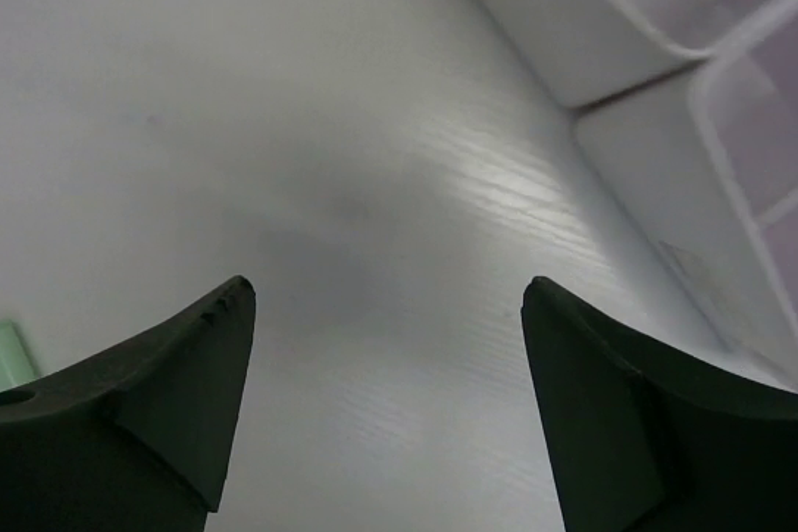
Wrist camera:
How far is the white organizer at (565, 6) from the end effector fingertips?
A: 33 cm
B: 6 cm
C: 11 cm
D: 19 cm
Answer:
C: 11 cm
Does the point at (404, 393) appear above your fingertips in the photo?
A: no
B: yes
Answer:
A: no
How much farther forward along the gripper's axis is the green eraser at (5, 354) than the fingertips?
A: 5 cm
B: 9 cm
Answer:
A: 5 cm
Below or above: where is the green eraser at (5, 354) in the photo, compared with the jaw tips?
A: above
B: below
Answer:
B: below
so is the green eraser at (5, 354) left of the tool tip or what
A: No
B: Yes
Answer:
B: Yes
